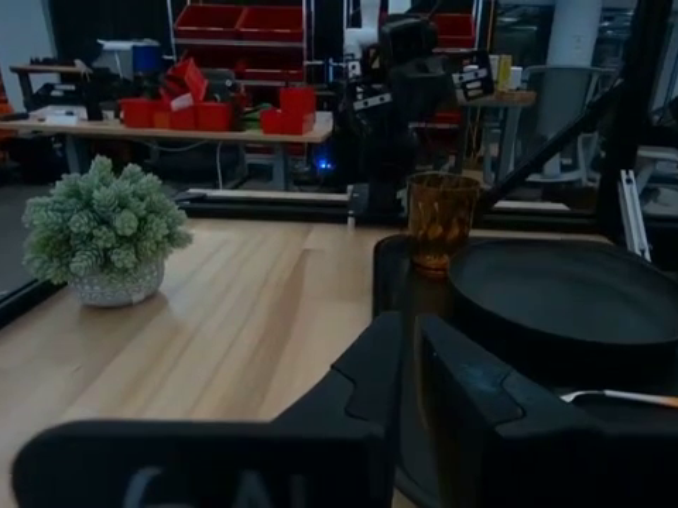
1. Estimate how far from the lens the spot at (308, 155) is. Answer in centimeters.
287.0 centimeters.
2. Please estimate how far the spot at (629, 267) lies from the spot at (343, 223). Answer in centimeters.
41.8 centimeters.
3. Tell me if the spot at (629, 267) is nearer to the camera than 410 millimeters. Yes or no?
No.
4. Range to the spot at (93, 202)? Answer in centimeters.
42.6 centimeters.
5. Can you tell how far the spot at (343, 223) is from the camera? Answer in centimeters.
75.6 centimeters.
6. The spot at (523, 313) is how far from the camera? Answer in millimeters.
465 millimeters.
